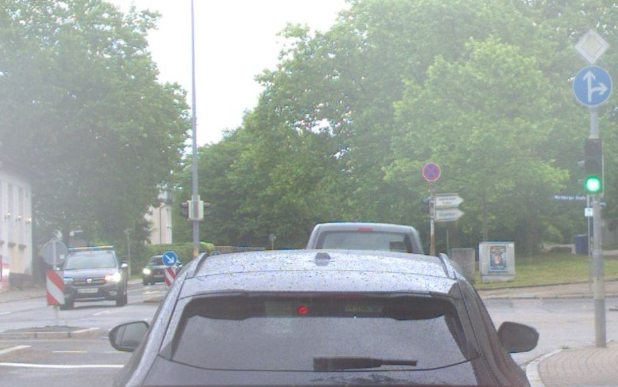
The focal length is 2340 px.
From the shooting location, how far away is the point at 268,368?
8693 mm

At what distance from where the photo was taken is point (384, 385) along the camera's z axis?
8.65 meters

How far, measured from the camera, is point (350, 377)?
866cm

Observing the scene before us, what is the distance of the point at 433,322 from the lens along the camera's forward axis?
8.69 m
